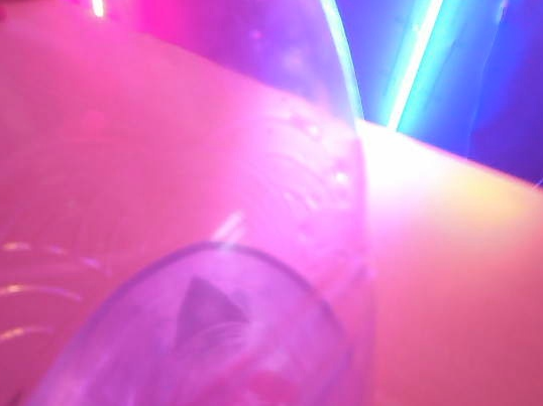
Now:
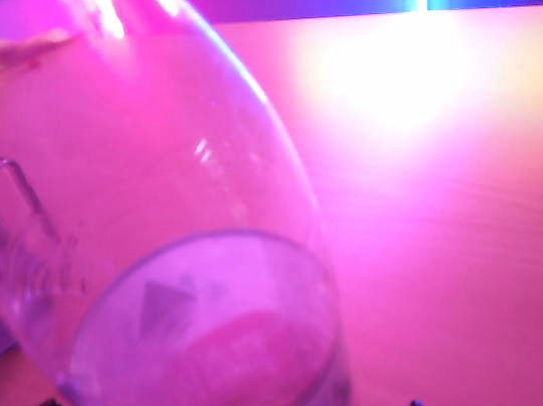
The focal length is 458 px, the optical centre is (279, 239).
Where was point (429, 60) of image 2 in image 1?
[461, 235]
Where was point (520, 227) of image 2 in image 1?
out of view
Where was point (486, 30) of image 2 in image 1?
[518, 216]
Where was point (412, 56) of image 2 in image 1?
[443, 221]
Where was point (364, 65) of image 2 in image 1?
[393, 211]
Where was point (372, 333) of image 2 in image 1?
out of view
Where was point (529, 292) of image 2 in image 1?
out of view
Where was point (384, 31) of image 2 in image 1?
[413, 166]
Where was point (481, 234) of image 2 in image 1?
out of view
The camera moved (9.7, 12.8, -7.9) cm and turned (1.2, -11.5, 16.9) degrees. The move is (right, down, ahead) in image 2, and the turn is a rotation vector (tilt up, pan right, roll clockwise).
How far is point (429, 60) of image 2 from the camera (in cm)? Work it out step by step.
Same point in image 1: (461, 235)
Lens distortion: small
Without the rotation = (461, 235) rotated by (-1.2, 11.5, -16.9) degrees = (568, 172)
Shift in x = 568 - 429 = 139 px
Pixels from centre = 568 - 279 = 289 px
Depth = (focal length * move right - pixels from centre * move ahead) / shift = (458 * 9.7 - 289 * (-7.9)) / 139 = (4442.6 - (-2283.1)) / 139 = 6725.7 / 139 = 48.4 cm
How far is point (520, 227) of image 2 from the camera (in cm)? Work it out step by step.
Same point in image 1: out of view, so can't triangulate
Depth by eye ≈ 28.3 cm
